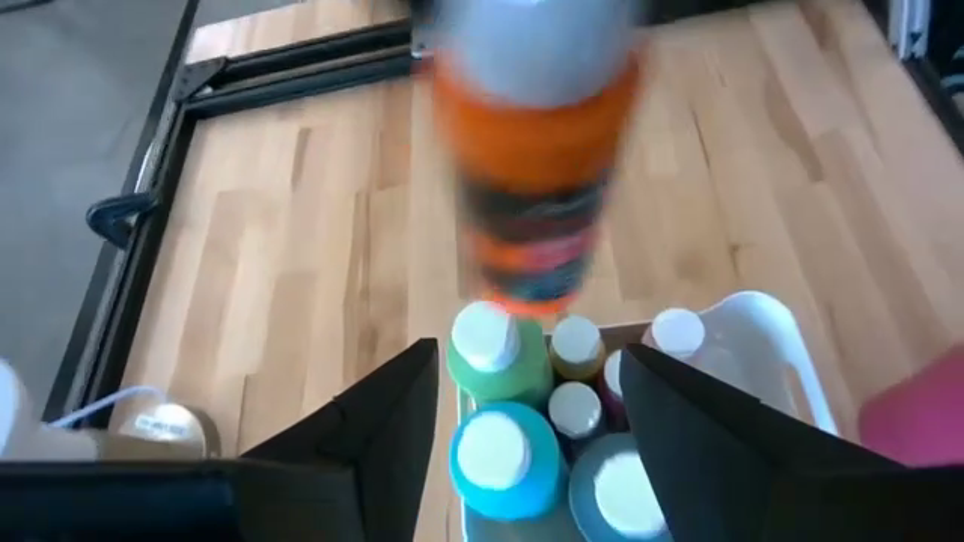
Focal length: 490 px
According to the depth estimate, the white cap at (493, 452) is 18.9 cm from the camera.
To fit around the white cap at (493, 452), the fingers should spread 2.8 cm.
